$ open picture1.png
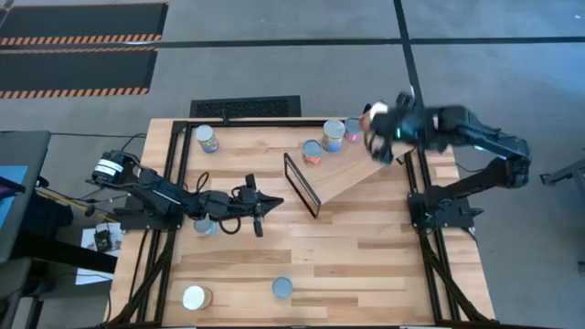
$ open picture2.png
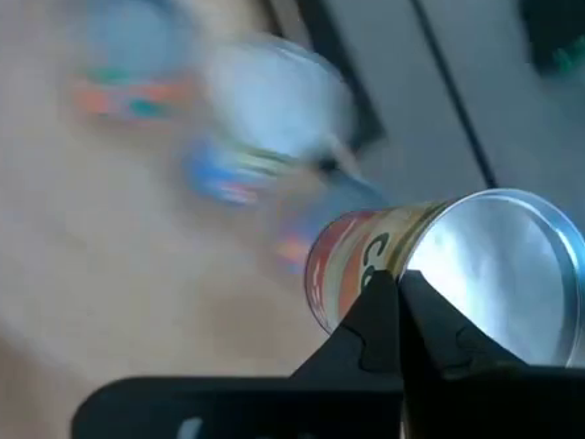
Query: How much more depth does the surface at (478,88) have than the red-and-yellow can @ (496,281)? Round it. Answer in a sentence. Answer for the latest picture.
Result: The depth of the surface at (478,88) exceeds that of the red-and-yellow can @ (496,281) by 161 cm.
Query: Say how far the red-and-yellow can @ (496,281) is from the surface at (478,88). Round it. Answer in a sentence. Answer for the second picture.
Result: The straight-line distance between the red-and-yellow can @ (496,281) and the surface at (478,88) is 186 cm.
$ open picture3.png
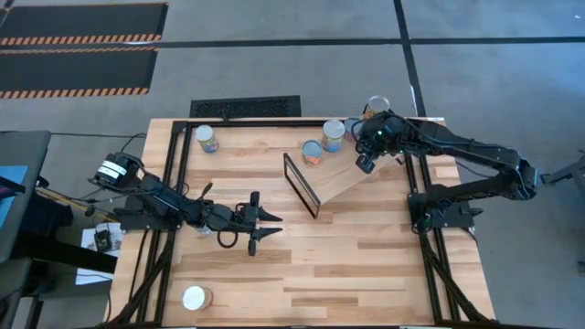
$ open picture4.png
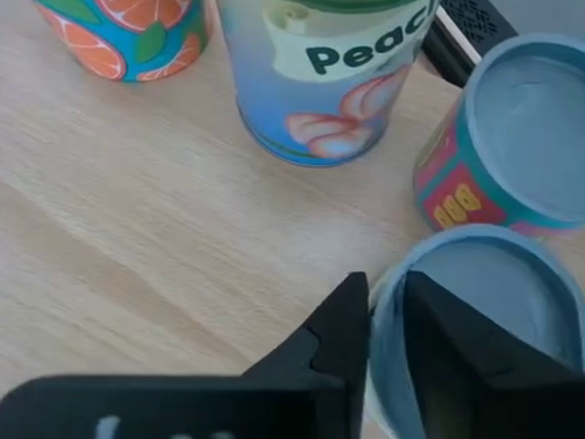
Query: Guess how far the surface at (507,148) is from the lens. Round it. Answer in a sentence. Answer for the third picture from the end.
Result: In camera coordinates, the surface at (507,148) has a depth of 169 cm.
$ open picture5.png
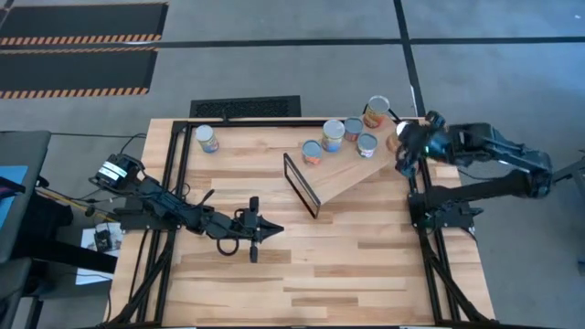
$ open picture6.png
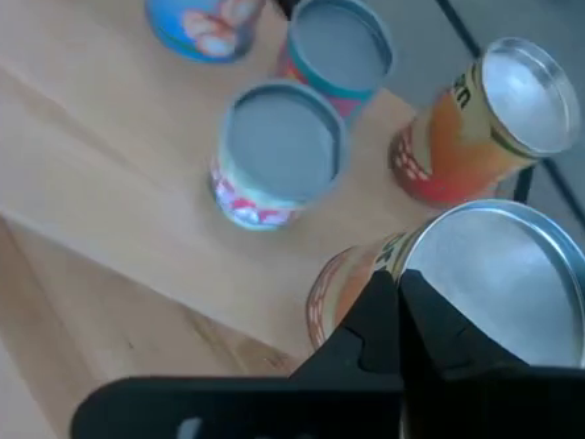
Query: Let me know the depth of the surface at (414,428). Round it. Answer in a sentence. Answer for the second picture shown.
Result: The surface at (414,428) has a depth from the camera of 8 cm.
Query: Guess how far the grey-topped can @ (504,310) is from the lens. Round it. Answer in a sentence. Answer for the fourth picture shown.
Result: From the look of it, the grey-topped can @ (504,310) is 11 cm from the camera.
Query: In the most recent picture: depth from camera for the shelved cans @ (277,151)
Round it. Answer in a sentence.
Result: Along the camera's viewing axis, the shelved cans @ (277,151) are 21 cm out.
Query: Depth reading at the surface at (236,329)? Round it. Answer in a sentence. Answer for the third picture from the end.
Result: Along the camera's viewing axis, the surface at (236,329) is 16 cm out.
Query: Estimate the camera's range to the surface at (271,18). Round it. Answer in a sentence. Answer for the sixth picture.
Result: The range from the camera to the surface at (271,18) is 31 cm.
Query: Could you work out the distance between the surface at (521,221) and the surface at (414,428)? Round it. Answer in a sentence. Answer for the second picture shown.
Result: The distance separating the surface at (521,221) and the surface at (414,428) is roughly 8 cm.
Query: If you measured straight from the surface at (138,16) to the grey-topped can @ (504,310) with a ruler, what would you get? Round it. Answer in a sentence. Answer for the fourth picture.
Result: The segment joining the surface at (138,16) and the grey-topped can @ (504,310) has a length of 15 cm.
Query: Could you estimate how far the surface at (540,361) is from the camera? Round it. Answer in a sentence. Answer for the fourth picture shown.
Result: Relative to the camera, the surface at (540,361) sits at a depth of 6 cm.
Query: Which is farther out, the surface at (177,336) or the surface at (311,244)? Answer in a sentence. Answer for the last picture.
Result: Comparing the surface at (311,244) and the surface at (177,336), the more distant object is the surface at (177,336).
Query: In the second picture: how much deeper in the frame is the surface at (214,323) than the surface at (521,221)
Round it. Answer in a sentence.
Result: The depth of the surface at (214,323) minus the depth of the surface at (521,221) comes out to 15 cm.
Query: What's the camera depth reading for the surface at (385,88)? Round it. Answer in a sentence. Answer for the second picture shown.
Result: The estimated depth of the surface at (385,88) from the camera is 156 cm.
